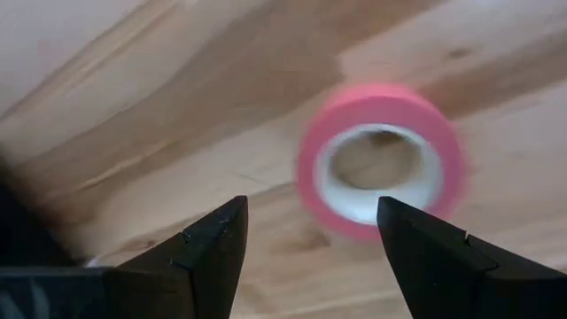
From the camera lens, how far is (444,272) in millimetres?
67

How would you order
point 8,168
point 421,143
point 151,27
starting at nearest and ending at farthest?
1. point 421,143
2. point 151,27
3. point 8,168

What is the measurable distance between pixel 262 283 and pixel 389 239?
0.376 ft

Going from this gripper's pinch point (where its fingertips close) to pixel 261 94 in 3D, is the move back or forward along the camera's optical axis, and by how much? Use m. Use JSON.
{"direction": "forward", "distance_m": 0.019}

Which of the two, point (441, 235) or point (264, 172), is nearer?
point (441, 235)

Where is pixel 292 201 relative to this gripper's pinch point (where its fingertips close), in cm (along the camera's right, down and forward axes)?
(-0.6, 0.2, 4.1)

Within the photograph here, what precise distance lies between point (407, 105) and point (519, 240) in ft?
0.330

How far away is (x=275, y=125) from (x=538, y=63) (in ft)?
0.341

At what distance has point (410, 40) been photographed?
0.109m

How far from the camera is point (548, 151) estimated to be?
117mm

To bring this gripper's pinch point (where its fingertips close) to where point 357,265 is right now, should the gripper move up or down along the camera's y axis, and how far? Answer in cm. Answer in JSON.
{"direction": "down", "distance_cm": 3.9}

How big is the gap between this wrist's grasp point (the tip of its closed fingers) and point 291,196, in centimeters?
4.1

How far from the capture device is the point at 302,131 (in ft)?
0.435

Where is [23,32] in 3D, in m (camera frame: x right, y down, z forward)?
(-0.125, -0.062, 0.136)

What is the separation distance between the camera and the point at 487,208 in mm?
133

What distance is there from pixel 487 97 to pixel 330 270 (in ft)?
0.386

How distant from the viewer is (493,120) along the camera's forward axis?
11.6 cm

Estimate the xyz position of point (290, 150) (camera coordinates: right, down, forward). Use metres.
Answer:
(0.002, -0.006, 0.138)

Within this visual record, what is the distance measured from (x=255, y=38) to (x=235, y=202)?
0.225ft

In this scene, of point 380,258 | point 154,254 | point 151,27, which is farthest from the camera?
point 380,258

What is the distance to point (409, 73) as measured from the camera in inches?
4.48

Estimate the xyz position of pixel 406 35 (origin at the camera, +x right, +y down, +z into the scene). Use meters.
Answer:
(0.046, -0.048, 0.108)

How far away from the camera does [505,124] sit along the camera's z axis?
0.116 meters

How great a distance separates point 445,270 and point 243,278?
142 mm

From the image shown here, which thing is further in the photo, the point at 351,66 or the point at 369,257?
the point at 369,257

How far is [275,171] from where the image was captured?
145 millimetres

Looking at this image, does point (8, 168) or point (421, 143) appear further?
point (8, 168)
